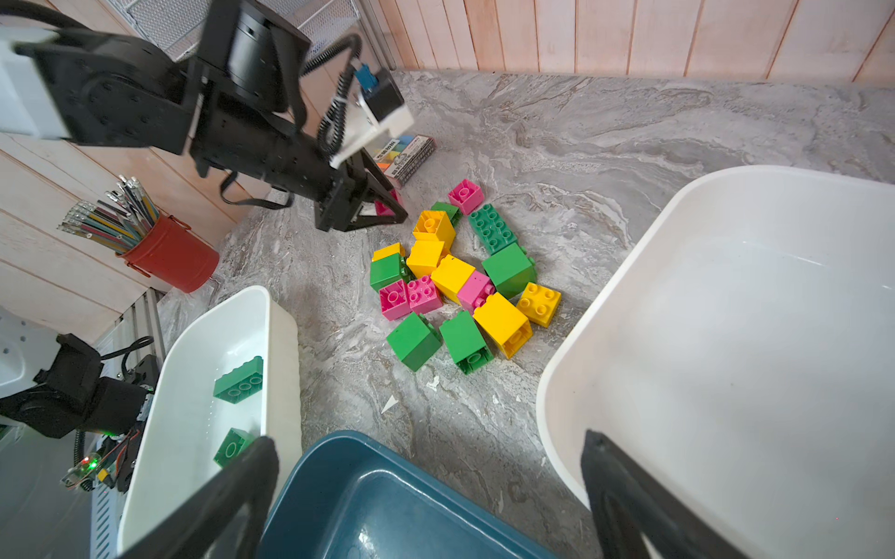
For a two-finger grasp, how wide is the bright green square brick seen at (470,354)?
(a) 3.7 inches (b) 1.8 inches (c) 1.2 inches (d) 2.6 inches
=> (c)
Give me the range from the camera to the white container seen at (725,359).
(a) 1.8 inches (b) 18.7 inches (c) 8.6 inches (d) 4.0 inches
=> (c)
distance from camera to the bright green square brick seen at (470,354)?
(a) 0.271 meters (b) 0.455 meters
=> (a)
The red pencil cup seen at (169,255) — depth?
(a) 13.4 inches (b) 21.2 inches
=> (b)
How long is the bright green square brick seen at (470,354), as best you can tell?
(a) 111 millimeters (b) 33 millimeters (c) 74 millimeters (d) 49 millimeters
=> (d)
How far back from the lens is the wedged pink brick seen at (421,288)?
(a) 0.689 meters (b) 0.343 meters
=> (b)
